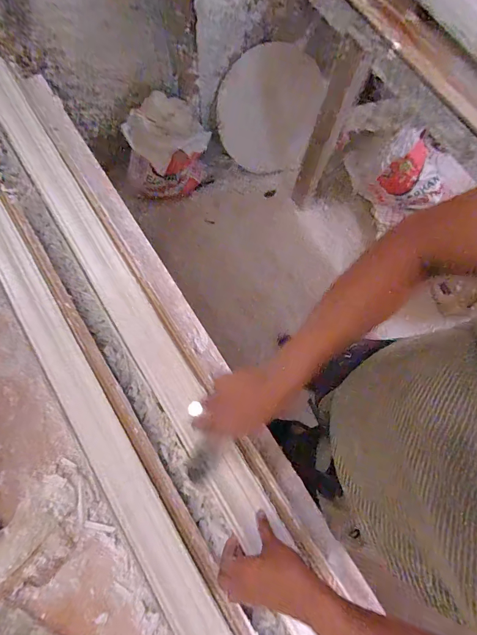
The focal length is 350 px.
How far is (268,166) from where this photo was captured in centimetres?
170.2

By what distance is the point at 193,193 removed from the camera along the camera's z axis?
1654 millimetres

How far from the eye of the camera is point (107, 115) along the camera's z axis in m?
1.375

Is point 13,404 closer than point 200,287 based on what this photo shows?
Yes

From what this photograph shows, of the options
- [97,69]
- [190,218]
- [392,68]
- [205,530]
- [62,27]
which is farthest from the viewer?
[190,218]

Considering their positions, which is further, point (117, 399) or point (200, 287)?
point (200, 287)

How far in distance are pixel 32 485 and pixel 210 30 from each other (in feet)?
4.743

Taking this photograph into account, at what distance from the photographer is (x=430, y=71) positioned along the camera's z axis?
0.855 m

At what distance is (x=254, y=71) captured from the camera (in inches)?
54.30

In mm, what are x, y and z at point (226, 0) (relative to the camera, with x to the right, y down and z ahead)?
(-40, -1060, 1160)

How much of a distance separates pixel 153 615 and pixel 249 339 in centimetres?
116.8

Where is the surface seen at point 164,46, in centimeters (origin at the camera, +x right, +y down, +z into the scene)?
(-26.3, -97.0, 124.2)

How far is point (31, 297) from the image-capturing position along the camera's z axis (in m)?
0.625

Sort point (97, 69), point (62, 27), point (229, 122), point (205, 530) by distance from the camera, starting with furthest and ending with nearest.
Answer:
point (229, 122), point (97, 69), point (62, 27), point (205, 530)

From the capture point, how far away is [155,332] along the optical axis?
60.8 cm

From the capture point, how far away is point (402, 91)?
3.044 ft

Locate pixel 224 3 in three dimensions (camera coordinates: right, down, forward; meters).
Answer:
(-0.046, -1.058, 1.172)

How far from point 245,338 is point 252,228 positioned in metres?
0.624

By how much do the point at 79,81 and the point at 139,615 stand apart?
60.64 inches

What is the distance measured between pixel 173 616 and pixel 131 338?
0.412m

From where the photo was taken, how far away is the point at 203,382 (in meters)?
0.594

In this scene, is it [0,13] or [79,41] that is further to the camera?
[79,41]

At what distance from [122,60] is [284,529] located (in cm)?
151.2
